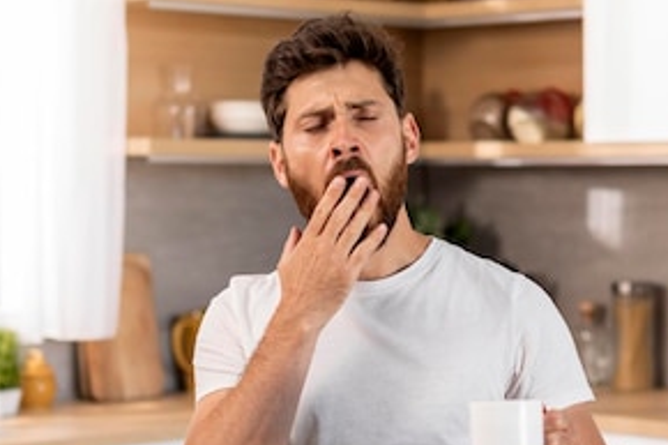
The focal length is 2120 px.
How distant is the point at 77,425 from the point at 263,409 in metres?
1.87

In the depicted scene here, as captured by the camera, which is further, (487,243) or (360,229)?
(487,243)

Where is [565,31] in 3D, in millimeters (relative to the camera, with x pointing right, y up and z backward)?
(599, 495, -5483)

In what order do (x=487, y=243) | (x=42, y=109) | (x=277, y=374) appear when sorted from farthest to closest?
(x=487, y=243) > (x=42, y=109) > (x=277, y=374)

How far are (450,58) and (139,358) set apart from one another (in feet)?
4.27

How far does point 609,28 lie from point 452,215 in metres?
1.02

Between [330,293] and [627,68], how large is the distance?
7.40ft

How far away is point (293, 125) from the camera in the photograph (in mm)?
2977

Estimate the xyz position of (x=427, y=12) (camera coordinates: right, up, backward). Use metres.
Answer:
(0.24, 0.54, -5.48)

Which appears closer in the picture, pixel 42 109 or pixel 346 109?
pixel 346 109

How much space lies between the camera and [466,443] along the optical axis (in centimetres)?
285

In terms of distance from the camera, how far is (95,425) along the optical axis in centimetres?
455

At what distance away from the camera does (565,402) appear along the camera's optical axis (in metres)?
2.92

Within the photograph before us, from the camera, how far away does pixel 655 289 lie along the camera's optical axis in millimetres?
5327

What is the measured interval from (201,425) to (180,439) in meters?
1.81

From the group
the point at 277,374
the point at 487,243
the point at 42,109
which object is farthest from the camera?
the point at 487,243

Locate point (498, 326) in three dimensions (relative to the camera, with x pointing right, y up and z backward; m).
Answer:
(0.23, -0.14, -2.95)

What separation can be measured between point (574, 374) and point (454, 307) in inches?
7.5

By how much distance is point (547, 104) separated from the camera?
524 cm

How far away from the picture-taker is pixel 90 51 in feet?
15.8

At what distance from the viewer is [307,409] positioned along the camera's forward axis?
2878 millimetres

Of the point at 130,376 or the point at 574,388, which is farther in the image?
the point at 130,376

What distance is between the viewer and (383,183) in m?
2.94
